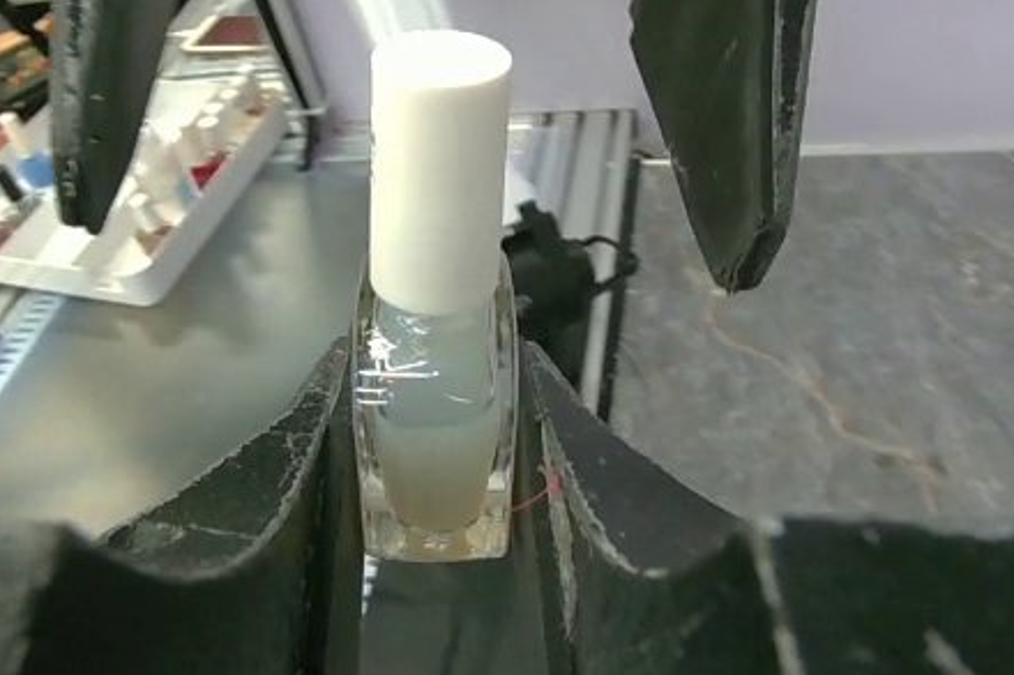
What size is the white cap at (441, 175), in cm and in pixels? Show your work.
Actual size ≈ 3.2 cm
Opposite edges: (441, 31), (441, 314)
Size in pixels = 314 − 31 = 283 px
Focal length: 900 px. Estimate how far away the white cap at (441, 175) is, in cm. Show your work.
Distance = focal length × actual size ÷ size in pixels = 900 × 3.2 ÷ 283 = 10.2 cm
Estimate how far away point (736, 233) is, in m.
0.118
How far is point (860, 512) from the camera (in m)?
0.490
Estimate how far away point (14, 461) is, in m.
0.648
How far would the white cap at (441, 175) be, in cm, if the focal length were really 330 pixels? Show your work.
Distance = focal length × actual size ÷ size in pixels = 330 × 3.2 ÷ 283 = 3.7 cm
